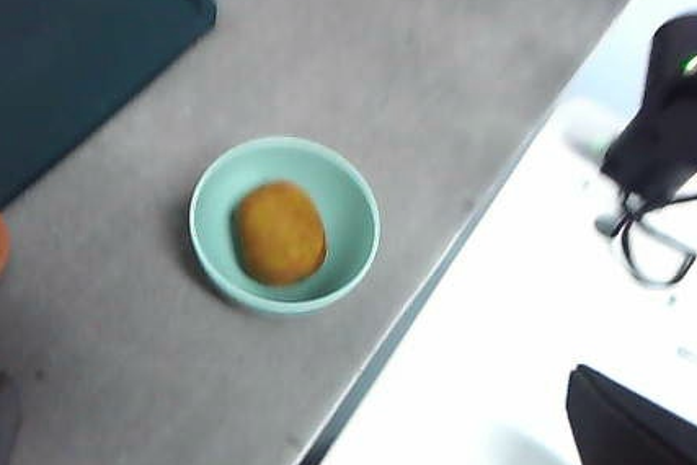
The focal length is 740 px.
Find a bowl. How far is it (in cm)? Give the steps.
Position in the image: (268, 160)
Edges: (190, 225), (379, 225)
Size in pixels = 379 − 190 = 189 px
True size ≈ 12.0 cm
Distance from the camera = focal length × true size / size in pixels = 740 × 12.0 / 189 = 47.0 cm
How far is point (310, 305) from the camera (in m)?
0.438
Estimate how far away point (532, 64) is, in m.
0.634
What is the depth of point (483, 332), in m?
0.503
